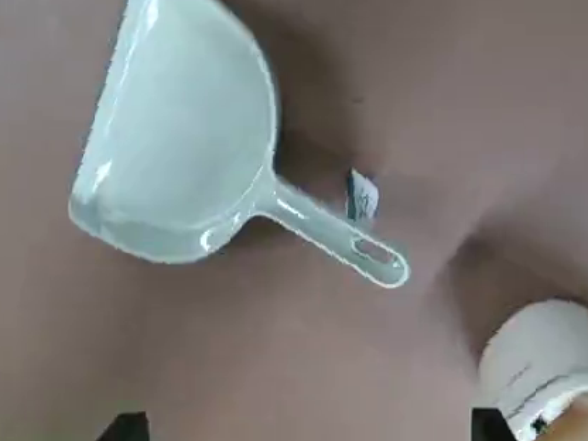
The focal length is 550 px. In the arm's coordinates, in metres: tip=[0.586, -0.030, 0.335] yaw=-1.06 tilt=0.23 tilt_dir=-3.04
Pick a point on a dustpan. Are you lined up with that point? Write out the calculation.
Dustpan: pixel (180, 142)
Spot straight below the gripper: (370, 163)
Offset right in the picture ≈ -0.165 m
Offset up in the picture ≈ 0.018 m
Picture right, in the arm's axes = (cos(yaw), sin(yaw)) = (cos(-1.06), sin(-1.06)) = (0.489, -0.872)
Picture up, in the arm's axes = (-sin(yaw), cos(yaw)) = (0.872, 0.489)
Move = offset right × picture right + offset up × picture up = -0.165 × (0.489, -0.872) + 0.018 × (0.872, 0.489) = (-0.065, 0.153) m
Target = tip + move = (0.586, -0.030) + (-0.065, 0.153) = (0.521, 0.123) m
Length of the move = √((-0.065)² + 0.153²) = 0.166 m
Lined up (within 0.02 m)? 0.166 ≥ 0.02, so no
